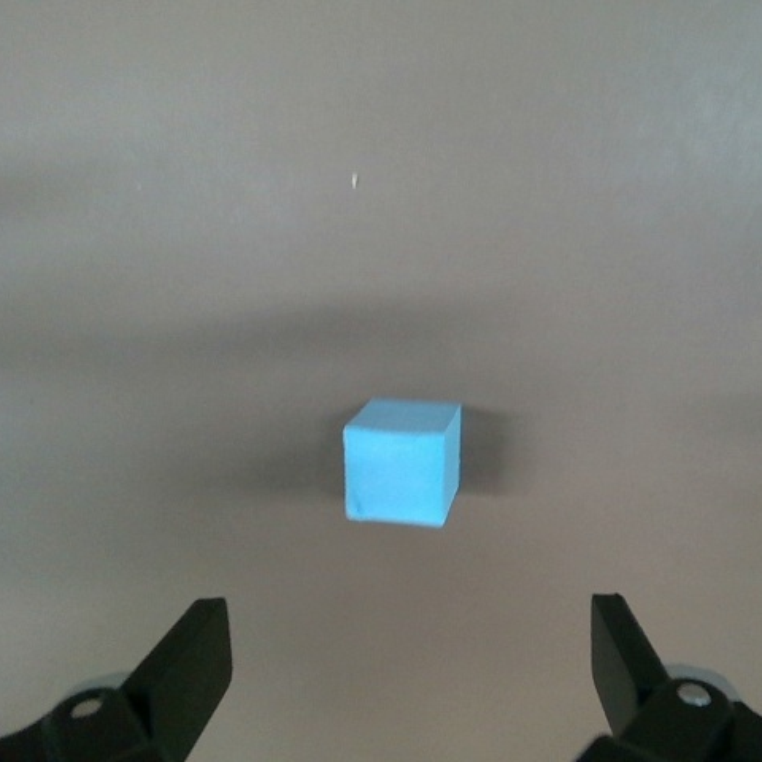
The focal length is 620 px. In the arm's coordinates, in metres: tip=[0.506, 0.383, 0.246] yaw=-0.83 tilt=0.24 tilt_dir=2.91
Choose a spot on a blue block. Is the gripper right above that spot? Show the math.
Blue block: pixel (404, 443)
Where the gripper would land: (504, 384)
Gap right in the picture ≈ -0.051 m
Gap up in the picture ≈ -0.022 m
Picture right, in the arm's axes = (cos(yaw), sin(yaw)) = (cos(-0.83), sin(-0.83)) = (0.675, -0.738)
Picture up, in the arm's axes = (-sin(yaw), cos(yaw)) = (0.738, 0.675)
Move = gap right * picture right + gap up * picture up = -0.051 * (0.675, -0.738) + (-0.022) * (0.738, 0.675) = (-0.051, 0.023) m
Goal = tip + move = (0.506, 0.383) + (-0.051, 0.023) = (0.455, 0.406) m
Distance to move = sqrt((-0.051)^2 + 0.023^2) = 0.056 m
Lined up (within 0.02 m)? 0.056 >= 0.02, so no
